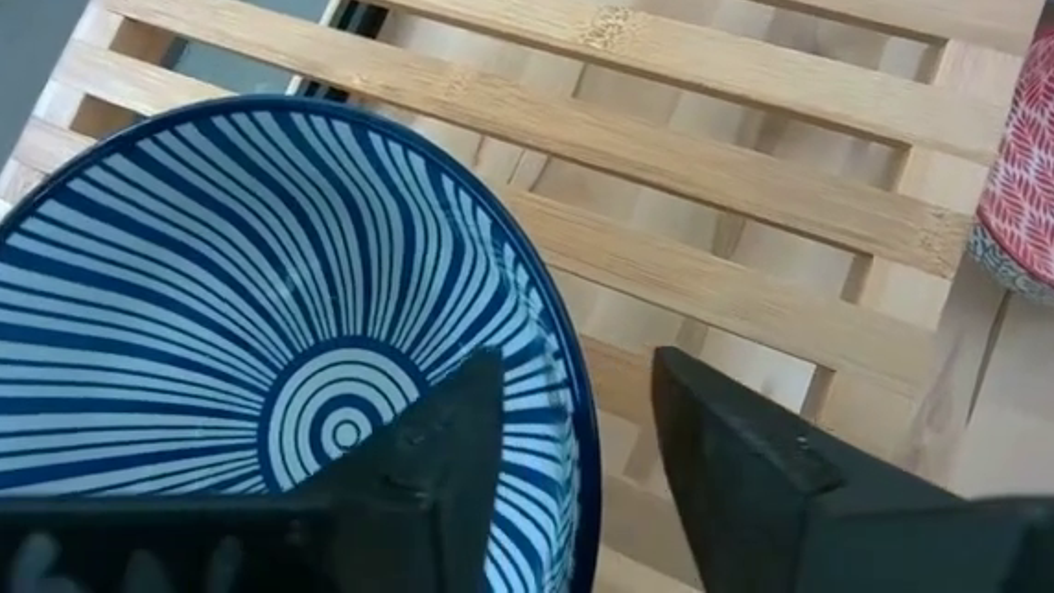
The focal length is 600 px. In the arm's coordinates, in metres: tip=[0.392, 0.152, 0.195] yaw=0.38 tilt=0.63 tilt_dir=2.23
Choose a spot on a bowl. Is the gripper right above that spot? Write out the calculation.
Bowl: at (535, 413)
Where the gripper would land: (579, 371)
Error right in the image ~ -0.009 m
Error up in the image ~ -0.007 m
Image right, in the arm's axes = (cos(yaw), sin(yaw)) = (cos(0.38), sin(0.38)) = (0.929, 0.371)
Image up, in the arm's axes = (-sin(yaw), cos(yaw)) = (-0.371, 0.929)
Move = error right * image right + error up * image up = -0.009 * (0.929, 0.371) + (-0.007) * (-0.371, 0.929) = (-0.006, -0.010) m
Target = tip + move = (0.392, 0.152) + (-0.006, -0.010) = (0.386, 0.142) m
Length of the move = sqrt((-0.006)**2 + (-0.010)**2) = 0.012 m
Lined up (within 0.02 m)? 0.012 < 0.02, so yes
